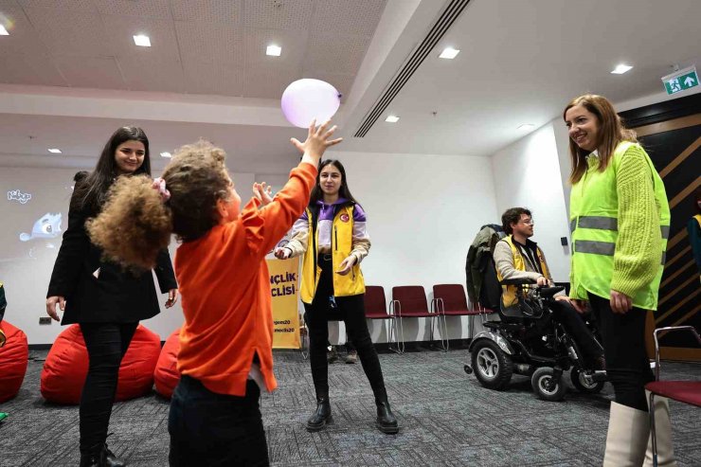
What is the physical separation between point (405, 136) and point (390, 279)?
2.21m

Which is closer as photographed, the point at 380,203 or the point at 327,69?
the point at 327,69

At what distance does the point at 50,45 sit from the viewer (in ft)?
12.4

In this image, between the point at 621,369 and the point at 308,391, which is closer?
the point at 621,369

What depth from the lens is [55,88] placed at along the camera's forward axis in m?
4.52

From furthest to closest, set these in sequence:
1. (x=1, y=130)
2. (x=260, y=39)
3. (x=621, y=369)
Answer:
(x=1, y=130) > (x=260, y=39) > (x=621, y=369)

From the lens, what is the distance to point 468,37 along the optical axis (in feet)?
10.8

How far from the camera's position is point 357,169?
238 inches

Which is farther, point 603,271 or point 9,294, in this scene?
point 9,294

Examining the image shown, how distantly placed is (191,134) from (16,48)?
1.88 m

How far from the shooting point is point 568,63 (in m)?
3.77

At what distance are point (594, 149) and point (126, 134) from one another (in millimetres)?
1876

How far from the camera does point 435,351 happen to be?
5062mm

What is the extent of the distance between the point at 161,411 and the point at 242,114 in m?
3.66

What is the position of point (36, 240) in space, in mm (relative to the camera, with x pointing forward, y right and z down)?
(6254, -5292, 112)

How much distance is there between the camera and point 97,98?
4.57 m

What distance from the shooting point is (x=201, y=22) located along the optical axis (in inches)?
140

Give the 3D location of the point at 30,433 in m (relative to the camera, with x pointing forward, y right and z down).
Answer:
(2.13, -1.84, 1.15)

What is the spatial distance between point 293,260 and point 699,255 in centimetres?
449

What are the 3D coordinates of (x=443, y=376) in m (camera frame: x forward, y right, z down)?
(3.41, 0.86, 1.31)

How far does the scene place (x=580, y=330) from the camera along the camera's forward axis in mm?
2510

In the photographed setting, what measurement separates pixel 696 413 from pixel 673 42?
3.28m

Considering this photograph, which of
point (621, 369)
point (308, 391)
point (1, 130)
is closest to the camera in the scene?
point (621, 369)
